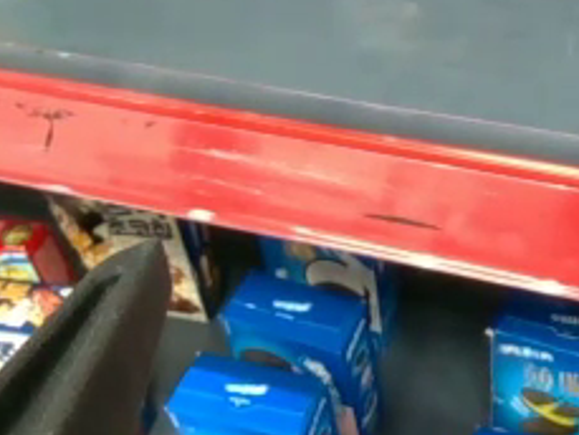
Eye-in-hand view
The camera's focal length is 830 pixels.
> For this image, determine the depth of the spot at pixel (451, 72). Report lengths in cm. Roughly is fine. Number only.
27
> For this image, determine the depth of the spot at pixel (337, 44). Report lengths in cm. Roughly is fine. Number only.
29
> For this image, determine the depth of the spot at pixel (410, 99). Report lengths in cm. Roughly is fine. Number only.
26
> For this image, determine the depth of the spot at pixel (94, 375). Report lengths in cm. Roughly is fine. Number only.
10
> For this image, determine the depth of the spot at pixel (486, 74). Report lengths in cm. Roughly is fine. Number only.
27
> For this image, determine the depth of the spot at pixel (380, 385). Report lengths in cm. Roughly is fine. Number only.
66
